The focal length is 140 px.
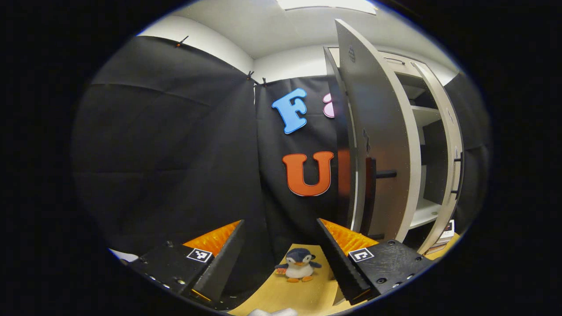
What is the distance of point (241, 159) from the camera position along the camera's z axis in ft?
2.467

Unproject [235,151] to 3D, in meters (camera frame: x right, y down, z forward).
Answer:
(-0.241, -0.039, 0.720)

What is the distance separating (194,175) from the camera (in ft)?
1.702

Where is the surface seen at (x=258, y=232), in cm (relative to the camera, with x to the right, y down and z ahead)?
(-14.2, 54.1, 78.2)

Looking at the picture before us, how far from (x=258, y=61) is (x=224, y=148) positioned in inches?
54.82

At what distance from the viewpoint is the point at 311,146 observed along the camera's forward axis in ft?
2.855

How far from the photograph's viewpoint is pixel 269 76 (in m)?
1.192

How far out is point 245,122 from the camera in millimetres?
805

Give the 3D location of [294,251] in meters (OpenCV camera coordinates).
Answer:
(0.053, 0.423, 0.444)

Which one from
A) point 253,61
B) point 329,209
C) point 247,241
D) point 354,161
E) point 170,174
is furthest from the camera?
point 253,61

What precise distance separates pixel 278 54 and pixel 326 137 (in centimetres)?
130.9

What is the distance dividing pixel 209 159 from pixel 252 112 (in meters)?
0.460

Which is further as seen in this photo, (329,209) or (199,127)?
(329,209)

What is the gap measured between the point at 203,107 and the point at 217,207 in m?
0.549

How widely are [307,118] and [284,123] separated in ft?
0.523

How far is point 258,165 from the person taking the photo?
2.826 ft

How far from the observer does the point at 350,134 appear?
31.9 centimetres

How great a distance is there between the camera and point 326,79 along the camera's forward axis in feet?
2.738

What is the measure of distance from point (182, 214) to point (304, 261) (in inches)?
20.91

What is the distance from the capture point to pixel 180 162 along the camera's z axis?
0.464 m

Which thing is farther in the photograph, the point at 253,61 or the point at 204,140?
the point at 253,61

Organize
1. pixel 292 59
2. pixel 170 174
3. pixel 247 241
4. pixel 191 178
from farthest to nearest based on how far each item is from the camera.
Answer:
pixel 292 59 > pixel 247 241 > pixel 191 178 > pixel 170 174

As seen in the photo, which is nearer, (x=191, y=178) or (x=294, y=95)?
(x=191, y=178)
